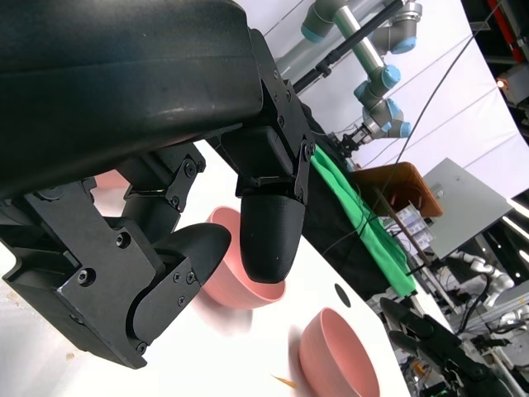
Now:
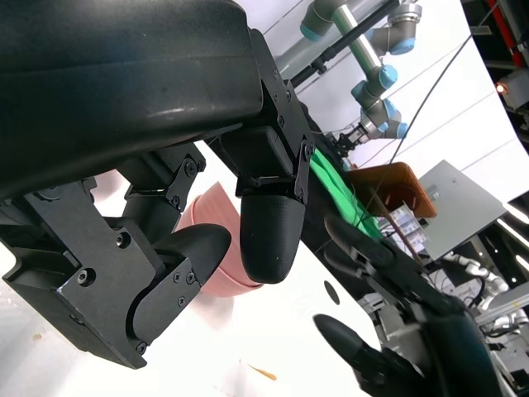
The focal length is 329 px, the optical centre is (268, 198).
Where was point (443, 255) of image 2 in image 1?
[449, 253]
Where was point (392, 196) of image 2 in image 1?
[397, 196]
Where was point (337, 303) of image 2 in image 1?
[348, 305]
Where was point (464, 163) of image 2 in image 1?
[467, 160]
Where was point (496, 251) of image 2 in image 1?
[499, 246]
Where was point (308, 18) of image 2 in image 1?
[309, 19]
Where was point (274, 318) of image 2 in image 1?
[290, 324]
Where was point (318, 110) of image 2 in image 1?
[321, 111]
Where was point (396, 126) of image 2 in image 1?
[399, 126]
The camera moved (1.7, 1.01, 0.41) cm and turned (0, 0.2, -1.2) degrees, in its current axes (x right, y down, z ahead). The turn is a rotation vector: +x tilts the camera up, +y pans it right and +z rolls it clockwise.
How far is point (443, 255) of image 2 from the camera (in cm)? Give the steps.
Match in image 1: (449, 253)
Lens distortion: small
Without the rotation = (449, 253) rotated by (0, -0.2, 1.2) degrees = (446, 257)
Disparity in x = 446 - 443 = 3 px, too small to triangulate
Depth by eye ≈ 140.5 cm
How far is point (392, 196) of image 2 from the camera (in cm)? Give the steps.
Match in image 1: (397, 196)
Lens distortion: small
Without the rotation = (397, 196) rotated by (0, -0.2, 1.2) degrees = (396, 199)
Disparity in x = 396 - 392 = 4 px, too small to triangulate
Depth by eye ≈ 119.2 cm
